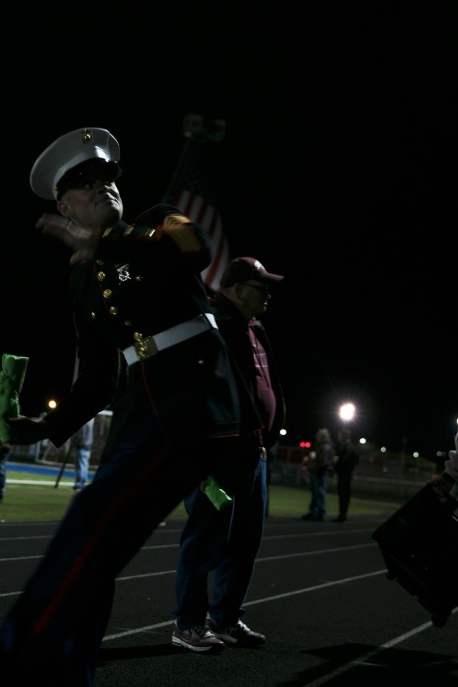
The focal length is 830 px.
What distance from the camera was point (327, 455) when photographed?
16.3 m

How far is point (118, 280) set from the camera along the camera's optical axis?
8.21 feet

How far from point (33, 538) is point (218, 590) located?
178 inches

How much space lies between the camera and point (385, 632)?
5.48 m

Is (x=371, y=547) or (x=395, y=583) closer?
(x=395, y=583)

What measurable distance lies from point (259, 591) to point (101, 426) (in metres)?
16.0

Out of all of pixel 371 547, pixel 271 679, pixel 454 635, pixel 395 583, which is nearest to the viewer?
pixel 271 679

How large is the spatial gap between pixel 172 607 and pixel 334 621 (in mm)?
1138

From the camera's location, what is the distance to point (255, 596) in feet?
21.4

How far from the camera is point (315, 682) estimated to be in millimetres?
3957

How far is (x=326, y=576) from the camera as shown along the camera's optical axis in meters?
8.30

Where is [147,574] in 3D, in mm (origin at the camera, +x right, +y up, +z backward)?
(-703, -1979, -7078)

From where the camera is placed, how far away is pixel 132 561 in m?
7.86

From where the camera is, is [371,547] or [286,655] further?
[371,547]

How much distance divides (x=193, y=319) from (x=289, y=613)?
13.0 feet

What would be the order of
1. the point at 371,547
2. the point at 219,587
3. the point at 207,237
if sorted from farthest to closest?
1. the point at 371,547
2. the point at 219,587
3. the point at 207,237

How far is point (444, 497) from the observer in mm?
4223

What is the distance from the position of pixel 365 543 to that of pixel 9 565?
23.9ft

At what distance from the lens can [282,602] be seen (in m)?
6.32

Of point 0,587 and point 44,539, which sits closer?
point 0,587

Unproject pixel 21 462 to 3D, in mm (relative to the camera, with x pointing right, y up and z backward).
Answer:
(-7365, -4205, -29297)

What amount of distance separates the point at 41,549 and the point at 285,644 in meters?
3.72

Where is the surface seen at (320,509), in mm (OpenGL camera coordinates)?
(1810, -3285, -16375)
